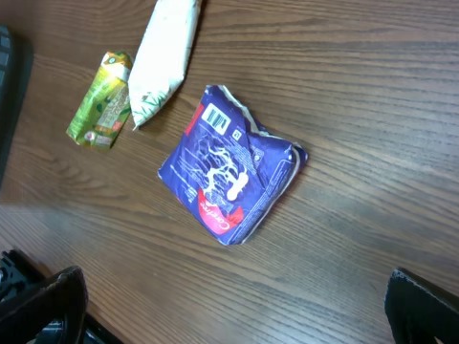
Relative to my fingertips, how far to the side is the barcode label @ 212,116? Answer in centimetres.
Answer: Left by 2.4 cm
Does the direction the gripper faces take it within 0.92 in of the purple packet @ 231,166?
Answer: No
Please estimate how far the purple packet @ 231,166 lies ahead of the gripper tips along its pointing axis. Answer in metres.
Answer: 0.212 m
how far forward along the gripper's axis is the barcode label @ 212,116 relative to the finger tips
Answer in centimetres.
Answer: 24.4 cm
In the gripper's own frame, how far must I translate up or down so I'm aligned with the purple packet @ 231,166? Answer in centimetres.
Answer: Down by 5.5 cm
